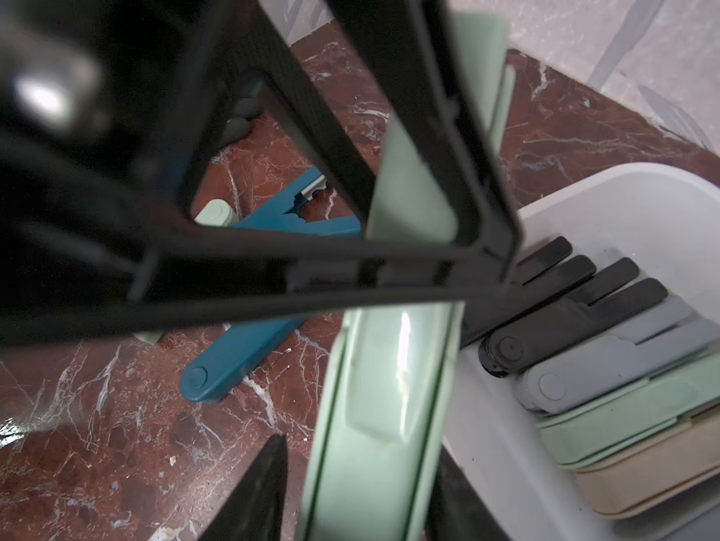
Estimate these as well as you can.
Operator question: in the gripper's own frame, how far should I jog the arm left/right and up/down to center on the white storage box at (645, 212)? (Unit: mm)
Right: 228 mm, up: 22 mm.
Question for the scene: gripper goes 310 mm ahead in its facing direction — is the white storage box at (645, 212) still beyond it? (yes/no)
No.
